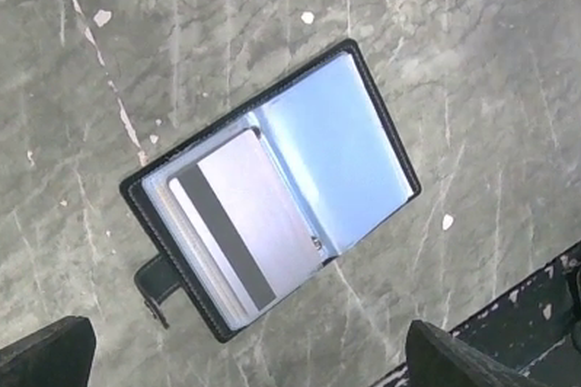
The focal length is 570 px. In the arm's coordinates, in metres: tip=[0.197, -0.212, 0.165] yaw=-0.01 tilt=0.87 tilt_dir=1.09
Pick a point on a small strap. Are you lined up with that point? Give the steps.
Small strap: at (157, 280)
Where the gripper would land if it went straight down: (130, 265)
Gap right in the picture ≈ 0.014 m
Gap up in the picture ≈ -0.008 m
Picture right, in the arm's axes = (cos(yaw), sin(yaw)) = (cos(-0.01), sin(-0.01)) = (1.000, -0.010)
Picture up, in the arm's axes = (-sin(yaw), cos(yaw)) = (0.010, 1.000)
Move = gap right * picture right + gap up * picture up = 0.014 * (1.000, -0.010) + (-0.008) * (0.010, 1.000) = (0.014, -0.008) m
Goal = tip + move = (0.197, -0.212) + (0.014, -0.008) = (0.211, -0.220) m
Length of the move = sqrt(0.014^2 + (-0.008)^2) = 0.016 m
Lined up (within 0.02 m)? 0.016 < 0.02, so yes
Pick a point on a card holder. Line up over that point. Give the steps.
Card holder: at (274, 191)
Where the gripper would land if it went straight down: (130, 265)
Gap right in the picture ≈ 0.077 m
Gap up in the picture ≈ 0.038 m
Picture right, in the arm's axes = (cos(yaw), sin(yaw)) = (cos(-0.01), sin(-0.01)) = (1.000, -0.010)
Picture up, in the arm's axes = (-sin(yaw), cos(yaw)) = (0.010, 1.000)
Move = gap right * picture right + gap up * picture up = 0.077 * (1.000, -0.010) + 0.038 * (0.010, 1.000) = (0.077, 0.037) m
Goal = tip + move = (0.197, -0.212) + (0.077, 0.037) = (0.274, -0.175) m
Length of the move = sqrt(0.077^2 + 0.037^2) = 0.085 m
Lined up already (within 0.02 m)? 0.085 >= 0.02, so no
